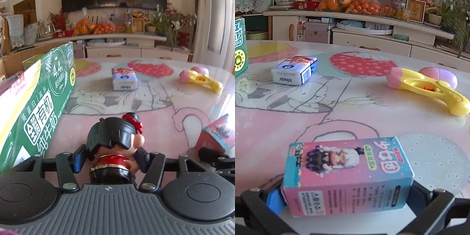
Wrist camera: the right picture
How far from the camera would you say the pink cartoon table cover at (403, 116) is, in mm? Its depth is about 234 mm.
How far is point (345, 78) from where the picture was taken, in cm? About 30.8 cm from the camera.
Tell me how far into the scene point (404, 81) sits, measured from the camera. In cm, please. It's 26.9 cm away.
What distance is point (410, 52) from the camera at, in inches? Depth: 50.4 in.
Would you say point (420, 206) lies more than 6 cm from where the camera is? Yes
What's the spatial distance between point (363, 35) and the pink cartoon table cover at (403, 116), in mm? Just about 1203 mm.
